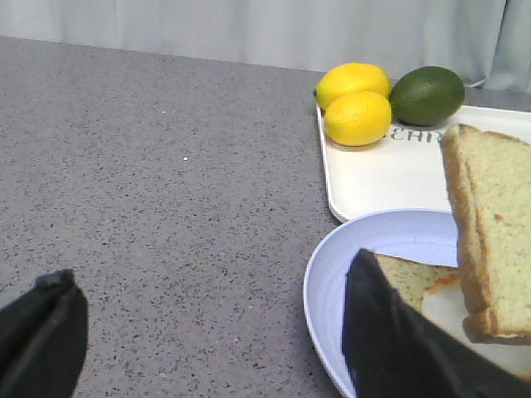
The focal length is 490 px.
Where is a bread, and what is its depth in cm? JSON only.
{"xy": [497, 171], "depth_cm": 21.4}
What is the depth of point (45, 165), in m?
0.467
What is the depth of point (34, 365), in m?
0.082
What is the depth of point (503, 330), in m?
0.195
